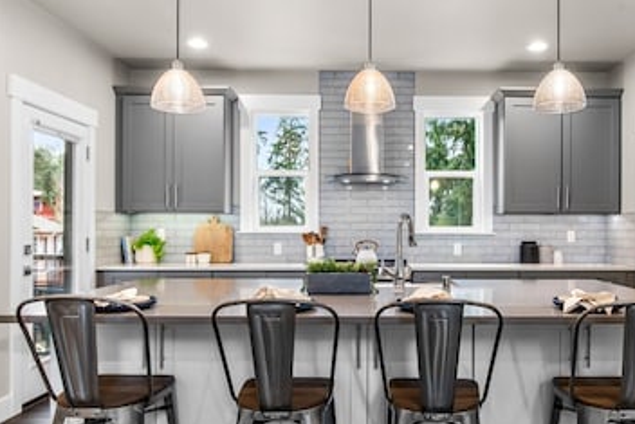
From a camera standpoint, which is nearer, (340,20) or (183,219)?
(340,20)

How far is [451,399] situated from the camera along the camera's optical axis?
76.1 inches

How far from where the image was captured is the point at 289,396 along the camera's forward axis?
2.00 m

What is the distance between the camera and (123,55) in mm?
5257

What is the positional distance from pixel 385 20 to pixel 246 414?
299 centimetres

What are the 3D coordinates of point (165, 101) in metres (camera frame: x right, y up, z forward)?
(-0.72, 0.53, 2.91)

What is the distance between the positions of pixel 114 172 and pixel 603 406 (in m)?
4.49

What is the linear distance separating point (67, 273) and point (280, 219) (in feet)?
5.99

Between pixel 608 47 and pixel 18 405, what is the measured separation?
16.6 ft

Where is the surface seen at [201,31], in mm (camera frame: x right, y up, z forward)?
(-852, 1350, 4499)

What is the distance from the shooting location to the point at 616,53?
4696mm

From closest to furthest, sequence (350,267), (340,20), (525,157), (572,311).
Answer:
(572,311)
(350,267)
(340,20)
(525,157)

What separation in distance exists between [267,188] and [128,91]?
1462mm

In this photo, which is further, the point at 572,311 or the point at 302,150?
the point at 302,150

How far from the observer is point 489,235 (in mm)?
5258

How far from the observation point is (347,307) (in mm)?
2294

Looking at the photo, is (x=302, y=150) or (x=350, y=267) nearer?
(x=350, y=267)

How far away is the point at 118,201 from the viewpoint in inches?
209

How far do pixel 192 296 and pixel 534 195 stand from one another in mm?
3331

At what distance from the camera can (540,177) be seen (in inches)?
193

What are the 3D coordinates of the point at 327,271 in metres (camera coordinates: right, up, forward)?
(0.06, -0.29, 2.77)

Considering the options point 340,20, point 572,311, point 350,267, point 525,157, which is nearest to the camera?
point 572,311

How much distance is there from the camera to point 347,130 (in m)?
5.37
